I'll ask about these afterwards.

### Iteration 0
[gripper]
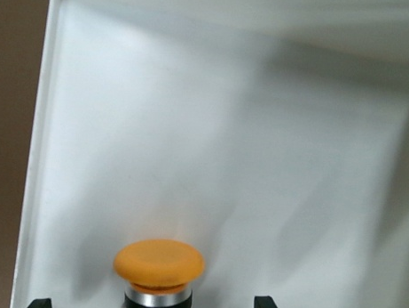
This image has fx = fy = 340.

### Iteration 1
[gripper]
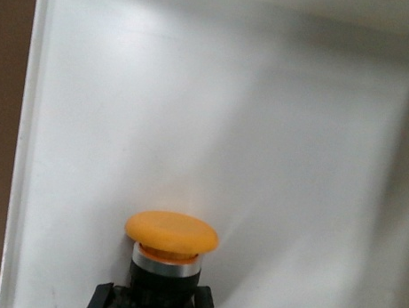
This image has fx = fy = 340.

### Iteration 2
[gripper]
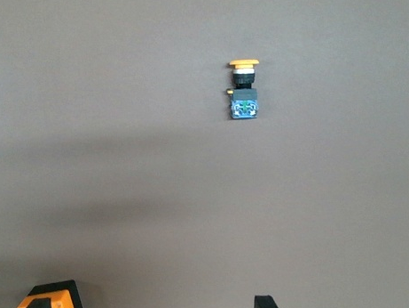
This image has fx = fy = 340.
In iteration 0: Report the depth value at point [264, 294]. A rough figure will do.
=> 17 cm
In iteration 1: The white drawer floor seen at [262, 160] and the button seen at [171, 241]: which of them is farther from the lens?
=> the white drawer floor
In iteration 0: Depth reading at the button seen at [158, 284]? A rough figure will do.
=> 13 cm
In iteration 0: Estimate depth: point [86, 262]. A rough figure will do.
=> 15 cm
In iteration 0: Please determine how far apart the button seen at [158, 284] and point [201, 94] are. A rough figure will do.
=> 8 cm
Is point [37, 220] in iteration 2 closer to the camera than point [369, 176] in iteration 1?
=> no
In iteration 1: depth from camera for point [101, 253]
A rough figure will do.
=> 16 cm
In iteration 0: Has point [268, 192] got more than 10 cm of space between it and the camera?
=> yes
